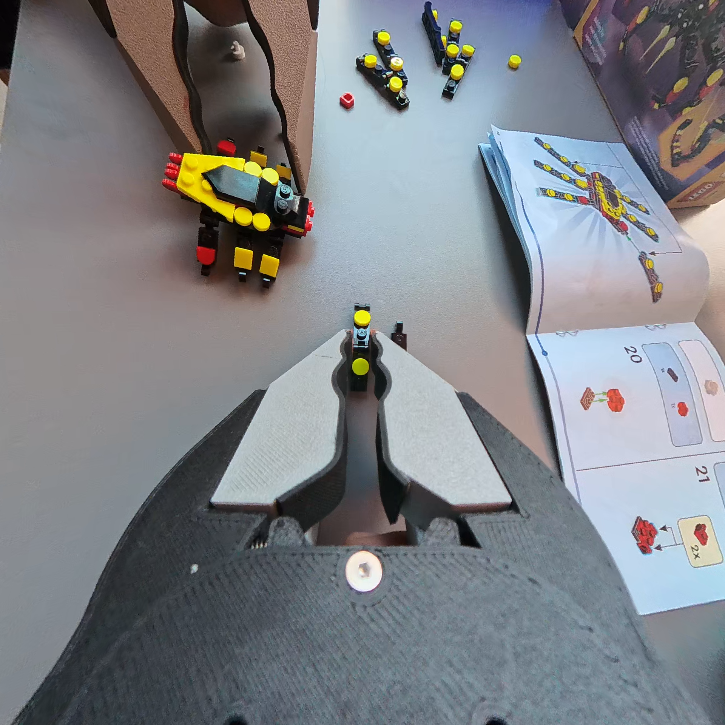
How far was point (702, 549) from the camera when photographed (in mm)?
144

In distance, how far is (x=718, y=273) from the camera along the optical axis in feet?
0.610

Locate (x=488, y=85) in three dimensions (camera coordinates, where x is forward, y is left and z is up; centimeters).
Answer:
(20.8, -8.6, 19.0)

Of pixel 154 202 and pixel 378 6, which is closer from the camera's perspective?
pixel 154 202

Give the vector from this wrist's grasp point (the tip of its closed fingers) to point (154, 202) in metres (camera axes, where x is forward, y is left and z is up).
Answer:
(0.012, 0.113, 0.073)

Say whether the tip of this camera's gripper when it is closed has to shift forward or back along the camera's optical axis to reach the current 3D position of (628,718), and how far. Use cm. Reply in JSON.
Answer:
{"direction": "back", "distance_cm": 11.6}

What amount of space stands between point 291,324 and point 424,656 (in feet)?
0.447

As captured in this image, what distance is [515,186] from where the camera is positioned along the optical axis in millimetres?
170

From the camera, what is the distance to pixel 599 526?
0.143 metres

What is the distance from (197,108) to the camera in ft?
0.472

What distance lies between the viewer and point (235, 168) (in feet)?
0.462

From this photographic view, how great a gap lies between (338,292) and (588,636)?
0.148 m

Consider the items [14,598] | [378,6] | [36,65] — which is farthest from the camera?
[378,6]

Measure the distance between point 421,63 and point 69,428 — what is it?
0.298m

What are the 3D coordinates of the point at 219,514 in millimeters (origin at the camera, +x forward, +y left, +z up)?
(62, 29, -31)

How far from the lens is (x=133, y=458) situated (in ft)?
0.439

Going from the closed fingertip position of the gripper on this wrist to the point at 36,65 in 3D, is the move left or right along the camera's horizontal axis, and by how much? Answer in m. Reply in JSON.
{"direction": "left", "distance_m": 0.192}

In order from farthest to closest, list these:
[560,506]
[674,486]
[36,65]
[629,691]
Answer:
[36,65]
[674,486]
[560,506]
[629,691]

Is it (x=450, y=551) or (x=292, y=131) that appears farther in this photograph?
(x=292, y=131)

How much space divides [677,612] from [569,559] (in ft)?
0.503

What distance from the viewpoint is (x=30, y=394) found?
0.448 feet

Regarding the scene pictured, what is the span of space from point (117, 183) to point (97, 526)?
17.2 cm

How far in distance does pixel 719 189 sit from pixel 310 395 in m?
0.271

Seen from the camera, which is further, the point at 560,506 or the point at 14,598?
the point at 14,598

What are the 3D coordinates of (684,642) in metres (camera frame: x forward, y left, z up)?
(0.134, -0.142, -0.124)

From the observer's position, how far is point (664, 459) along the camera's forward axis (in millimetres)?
152

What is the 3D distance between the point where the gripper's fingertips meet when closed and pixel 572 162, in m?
0.170
